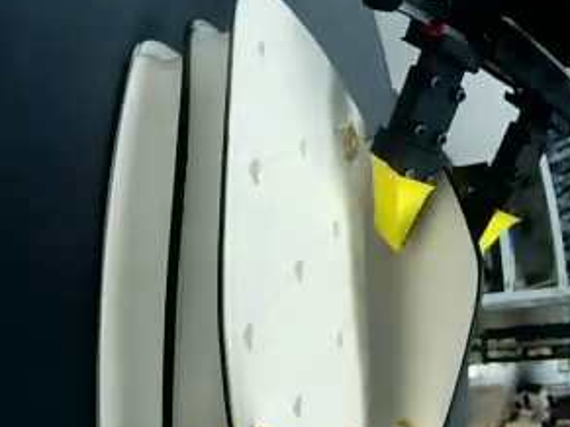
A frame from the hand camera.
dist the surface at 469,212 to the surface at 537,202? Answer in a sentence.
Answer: The estimated distance from the surface at 537,202 to the surface at 469,212 is 2.544 m.
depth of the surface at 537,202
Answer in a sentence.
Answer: The z-distance from the camera to the surface at 537,202 is 2.263 m.
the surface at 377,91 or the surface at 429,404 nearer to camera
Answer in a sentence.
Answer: Of the two, the surface at 377,91 and the surface at 429,404, the one nearest the camera is the surface at 429,404.
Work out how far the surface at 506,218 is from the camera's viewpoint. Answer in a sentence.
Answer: From the viewpoint of this photo, the surface at 506,218 is 0.200 m away.
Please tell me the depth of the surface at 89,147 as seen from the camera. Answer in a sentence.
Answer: The z-distance from the camera to the surface at 89,147 is 0.135 m.
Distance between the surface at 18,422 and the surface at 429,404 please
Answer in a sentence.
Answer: Between the surface at 18,422 and the surface at 429,404, the distance is 0.171 m.
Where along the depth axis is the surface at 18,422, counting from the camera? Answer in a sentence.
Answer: The surface at 18,422 has a depth from the camera of 0.092 m.
